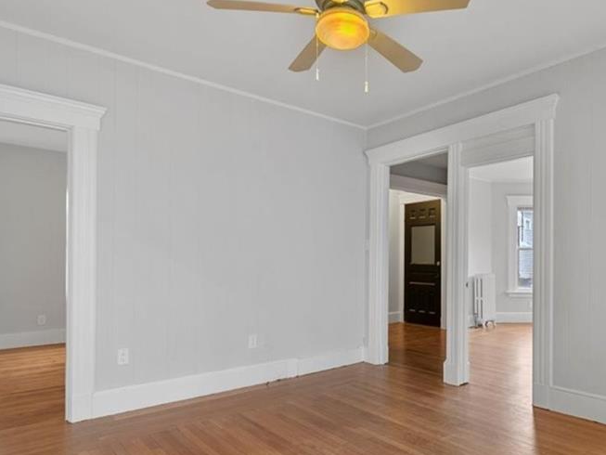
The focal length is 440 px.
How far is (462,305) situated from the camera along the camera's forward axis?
4.00 m

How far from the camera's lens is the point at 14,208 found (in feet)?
22.1

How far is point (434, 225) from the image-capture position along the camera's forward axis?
784 cm

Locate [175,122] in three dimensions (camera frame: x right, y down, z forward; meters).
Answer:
(-1.03, -0.87, 4.02)

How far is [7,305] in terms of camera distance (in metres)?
6.59

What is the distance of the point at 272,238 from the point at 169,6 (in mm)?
2149

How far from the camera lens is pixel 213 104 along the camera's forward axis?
13.8ft

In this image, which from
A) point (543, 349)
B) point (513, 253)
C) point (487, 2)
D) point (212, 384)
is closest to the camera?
point (487, 2)

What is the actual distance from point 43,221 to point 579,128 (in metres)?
6.85

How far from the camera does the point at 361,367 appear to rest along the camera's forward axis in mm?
4767

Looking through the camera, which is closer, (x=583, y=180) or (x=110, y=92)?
(x=583, y=180)

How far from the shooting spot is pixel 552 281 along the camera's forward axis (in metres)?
3.21

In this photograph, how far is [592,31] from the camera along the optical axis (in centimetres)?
286

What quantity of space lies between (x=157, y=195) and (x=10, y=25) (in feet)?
4.63

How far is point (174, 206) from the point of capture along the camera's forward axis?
3.96m

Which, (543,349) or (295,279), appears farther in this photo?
(295,279)

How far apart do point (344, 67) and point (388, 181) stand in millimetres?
1785

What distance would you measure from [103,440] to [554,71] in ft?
13.8

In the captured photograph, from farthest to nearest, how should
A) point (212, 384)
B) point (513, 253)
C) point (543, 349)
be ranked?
1. point (513, 253)
2. point (212, 384)
3. point (543, 349)

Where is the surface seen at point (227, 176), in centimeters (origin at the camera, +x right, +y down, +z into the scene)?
(-65, -45, 424)

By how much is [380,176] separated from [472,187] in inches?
147

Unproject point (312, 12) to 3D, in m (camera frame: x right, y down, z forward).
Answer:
(0.06, -1.01, 2.18)

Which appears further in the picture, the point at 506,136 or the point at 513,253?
the point at 513,253
